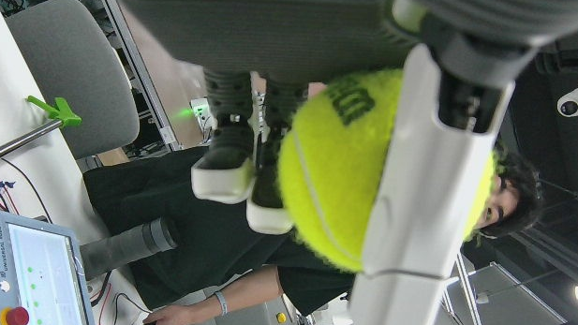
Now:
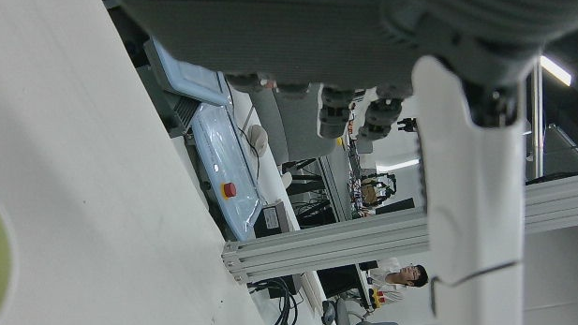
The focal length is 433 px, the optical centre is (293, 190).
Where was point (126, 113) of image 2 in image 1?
out of view
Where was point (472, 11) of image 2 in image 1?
on the gripper
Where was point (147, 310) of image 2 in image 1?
out of view
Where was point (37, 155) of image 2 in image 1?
out of view
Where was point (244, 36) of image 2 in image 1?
moved
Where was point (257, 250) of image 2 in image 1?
out of view
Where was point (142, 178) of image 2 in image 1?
out of view
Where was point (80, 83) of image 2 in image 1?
out of view
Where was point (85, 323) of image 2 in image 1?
out of view
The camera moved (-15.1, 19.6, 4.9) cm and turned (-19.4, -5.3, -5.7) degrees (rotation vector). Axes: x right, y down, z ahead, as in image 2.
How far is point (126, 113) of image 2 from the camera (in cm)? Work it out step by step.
Same point in image 1: out of view, so can't triangulate
Estimated depth ≈ 52.0 cm
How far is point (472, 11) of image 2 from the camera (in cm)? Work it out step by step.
Same point in image 1: it moves with the camera, so can't triangulate
Estimated depth ≈ 6.5 cm
